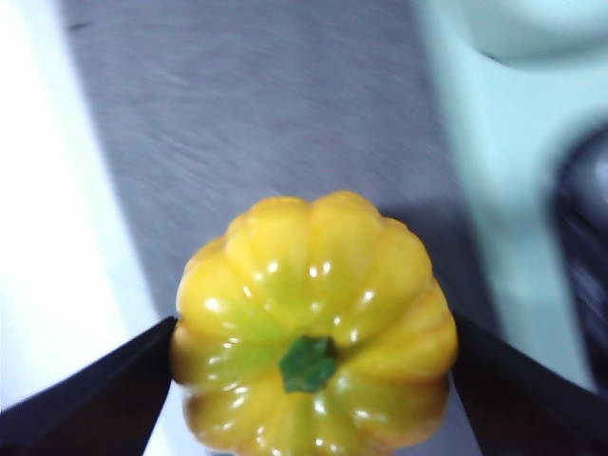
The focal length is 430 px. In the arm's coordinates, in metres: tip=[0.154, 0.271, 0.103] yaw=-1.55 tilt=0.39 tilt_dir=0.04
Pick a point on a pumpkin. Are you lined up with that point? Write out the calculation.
Pumpkin: at (314, 324)
Where the gripper would land: (314, 329)
Error right in the picture ≈ 0.000 m
Error up in the picture ≈ 0.008 m
Picture right, in the arm's axes = (cos(yaw), sin(yaw)) = (cos(-1.55), sin(-1.55)) = (0.021, -1.000)
Picture up, in the arm's axes = (-sin(yaw), cos(yaw)) = (1.000, 0.021)
Move = error right × picture right + error up × picture up = 0.000 × (0.021, -1.000) + 0.008 × (1.000, 0.021) = (0.008, 0.000) m
Goal = tip + move = (0.154, 0.271) + (0.008, 0.000) = (0.162, 0.271) m
Length of the move = √(0.008² + 0.000²) = 0.008 m
Lined up (within 0.02 m)? 0.008 < 0.02, so yes
